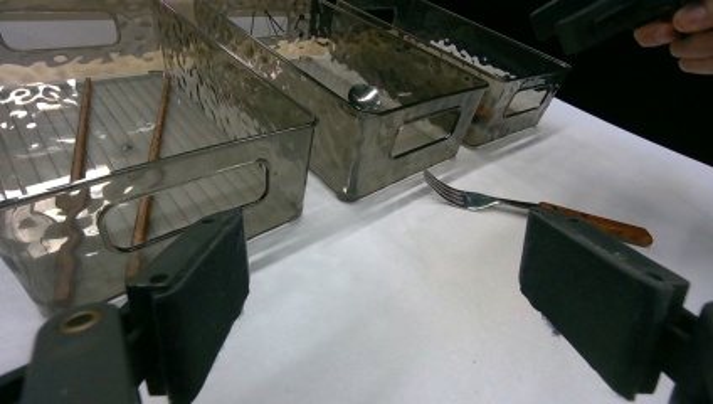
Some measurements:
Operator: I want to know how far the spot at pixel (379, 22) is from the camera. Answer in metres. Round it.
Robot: The spot at pixel (379, 22) sits about 0.42 metres away.
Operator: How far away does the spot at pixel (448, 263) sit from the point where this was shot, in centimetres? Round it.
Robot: It's 25 centimetres away.
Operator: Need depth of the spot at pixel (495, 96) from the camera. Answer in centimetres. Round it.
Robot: Close to 35 centimetres.
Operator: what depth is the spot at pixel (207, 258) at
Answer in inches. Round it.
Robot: Somewhere near 3 inches.
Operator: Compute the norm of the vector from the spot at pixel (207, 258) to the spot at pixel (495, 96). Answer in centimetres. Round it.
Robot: 34 centimetres or so.
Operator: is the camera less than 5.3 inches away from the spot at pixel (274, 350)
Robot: No
